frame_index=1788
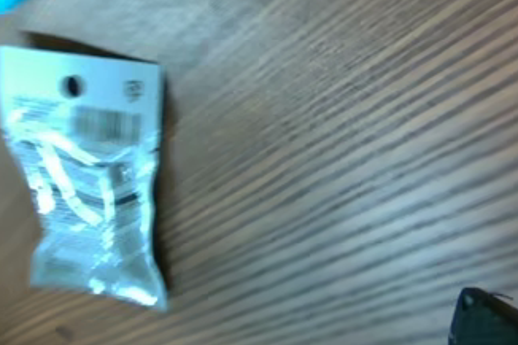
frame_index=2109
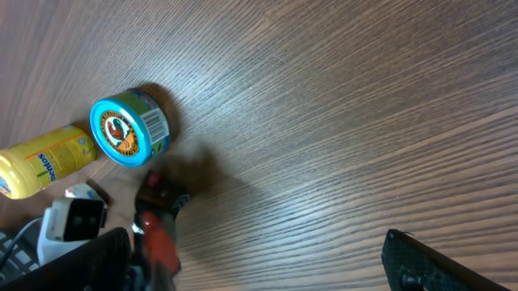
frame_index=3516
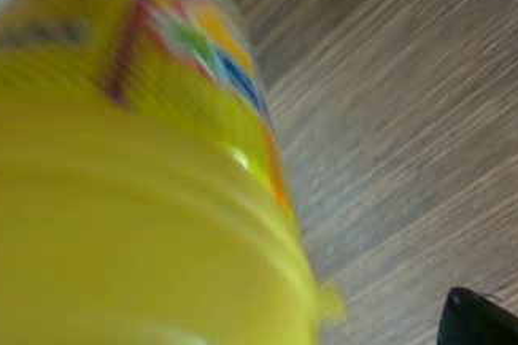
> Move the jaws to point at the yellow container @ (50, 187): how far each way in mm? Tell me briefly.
Just 20mm to the left and 34mm up.
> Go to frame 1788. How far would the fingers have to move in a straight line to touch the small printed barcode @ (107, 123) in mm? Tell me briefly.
The small printed barcode @ (107, 123) is 134mm away.
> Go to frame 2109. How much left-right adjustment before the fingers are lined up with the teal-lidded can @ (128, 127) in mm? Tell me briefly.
121mm to the left to line up with the teal-lidded can @ (128, 127).
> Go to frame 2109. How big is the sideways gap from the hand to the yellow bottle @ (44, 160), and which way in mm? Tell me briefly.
229mm to the left to line up with the yellow bottle @ (44, 160).
